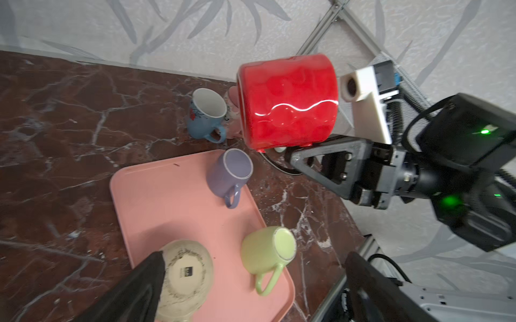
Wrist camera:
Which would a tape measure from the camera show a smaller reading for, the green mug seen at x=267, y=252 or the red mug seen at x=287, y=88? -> the red mug
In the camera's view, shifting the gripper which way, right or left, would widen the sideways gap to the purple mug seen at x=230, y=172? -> right
